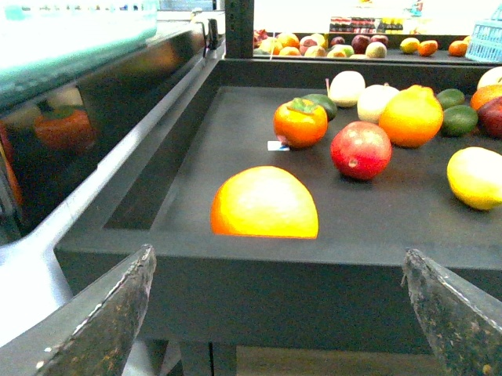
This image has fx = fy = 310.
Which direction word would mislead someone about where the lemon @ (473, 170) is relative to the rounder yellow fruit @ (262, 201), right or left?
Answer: Left
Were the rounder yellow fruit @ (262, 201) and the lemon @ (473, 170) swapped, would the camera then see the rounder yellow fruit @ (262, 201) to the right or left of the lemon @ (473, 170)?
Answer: Right
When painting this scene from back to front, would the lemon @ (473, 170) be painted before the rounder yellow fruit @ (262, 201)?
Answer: Yes
